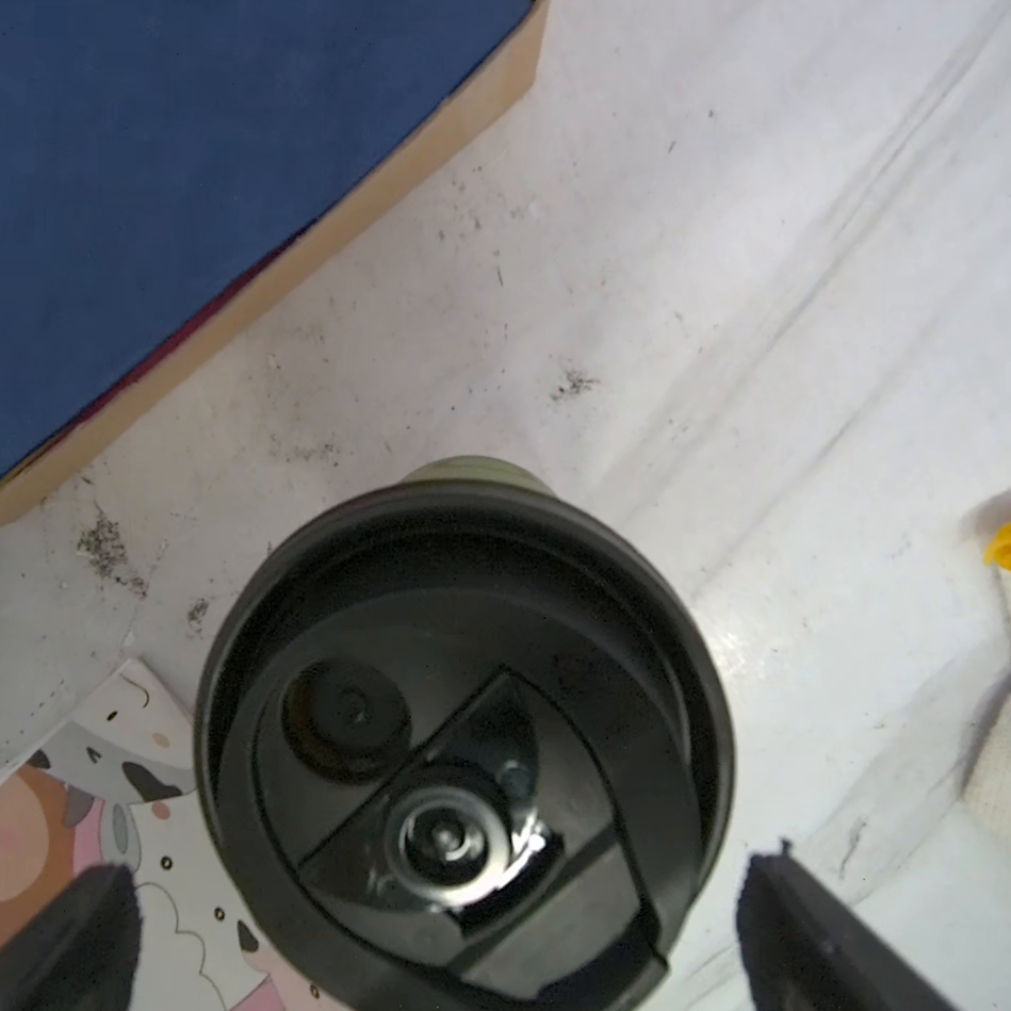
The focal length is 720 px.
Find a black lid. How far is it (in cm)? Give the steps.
Location: (468, 744)
Edge pixels: (214, 647), (709, 871)
Span in the image = √((709 - 214)² + (871 - 647)²) = 543 px
Real span ≈ 7.4 cm
Distance from the camera = focal length · real span / span in the image = 720 · 7.4 / 543 = 9.8 cm
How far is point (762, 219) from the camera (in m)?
0.20
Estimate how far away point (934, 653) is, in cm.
21.9
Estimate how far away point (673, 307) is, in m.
0.20
